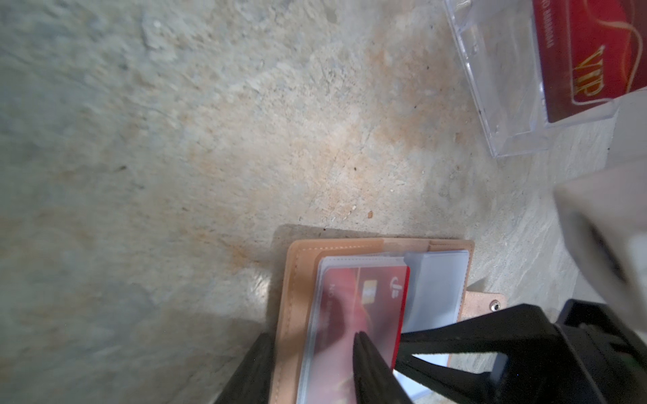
Compare the depth of pixel (377, 230) and pixel (190, 100); which is closer to the camera?
Pixel (190, 100)
Is the distance from the camera to pixel (126, 258) smaller than the distance from the camera to pixel (323, 351)?
Yes
What's the depth of pixel (101, 241) in this frame? Use inches.
2.5 inches
Estimate the distance from the camera to pixel (537, 15). Use inches.
4.9 inches
Based on this photo, what's the distance between pixel (537, 15) and pixel (137, 290)? Use inches.
8.8 inches
